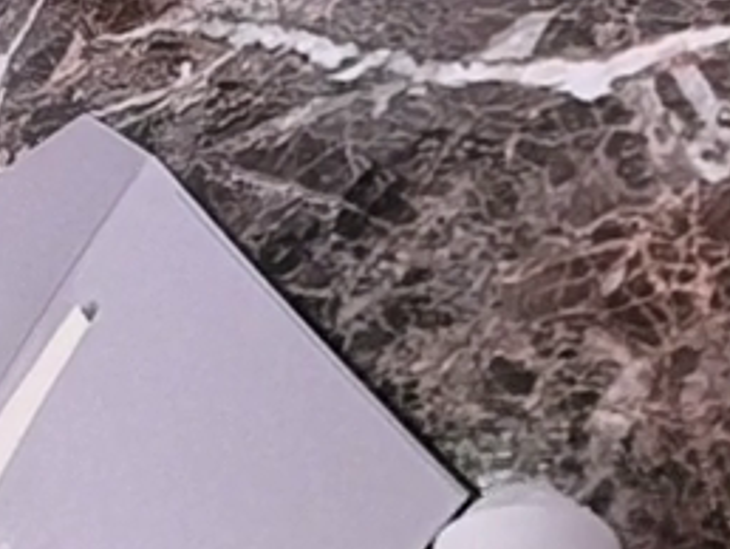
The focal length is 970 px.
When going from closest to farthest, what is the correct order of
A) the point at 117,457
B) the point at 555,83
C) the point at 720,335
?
the point at 720,335
the point at 555,83
the point at 117,457

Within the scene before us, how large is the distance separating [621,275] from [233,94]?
97 mm

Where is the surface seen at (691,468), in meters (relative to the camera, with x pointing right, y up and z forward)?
(0.040, -0.023, 0.111)

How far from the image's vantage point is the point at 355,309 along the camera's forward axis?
15.3cm

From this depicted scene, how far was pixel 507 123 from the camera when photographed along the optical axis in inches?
5.84

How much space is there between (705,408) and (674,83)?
0.160ft

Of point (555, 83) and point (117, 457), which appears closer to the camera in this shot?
point (555, 83)

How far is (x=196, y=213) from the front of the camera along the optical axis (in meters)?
0.182

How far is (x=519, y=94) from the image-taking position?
149mm

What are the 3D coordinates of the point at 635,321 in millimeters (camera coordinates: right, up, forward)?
(35, -6, 123)

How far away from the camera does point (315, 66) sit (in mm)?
181

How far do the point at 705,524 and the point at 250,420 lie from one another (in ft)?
0.254

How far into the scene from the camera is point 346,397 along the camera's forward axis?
0.147m

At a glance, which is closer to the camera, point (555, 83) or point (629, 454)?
point (629, 454)

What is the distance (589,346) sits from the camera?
0.414 ft

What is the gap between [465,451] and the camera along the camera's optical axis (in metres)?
0.132

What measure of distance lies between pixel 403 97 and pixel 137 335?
0.219 feet

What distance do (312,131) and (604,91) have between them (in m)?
0.057

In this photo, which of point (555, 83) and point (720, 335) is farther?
point (555, 83)

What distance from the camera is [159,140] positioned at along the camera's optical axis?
20.3cm

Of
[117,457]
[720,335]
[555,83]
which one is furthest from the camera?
[117,457]

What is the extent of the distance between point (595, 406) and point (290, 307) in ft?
0.193

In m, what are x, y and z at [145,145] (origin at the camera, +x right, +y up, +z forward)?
(-0.048, 0.028, 0.206)
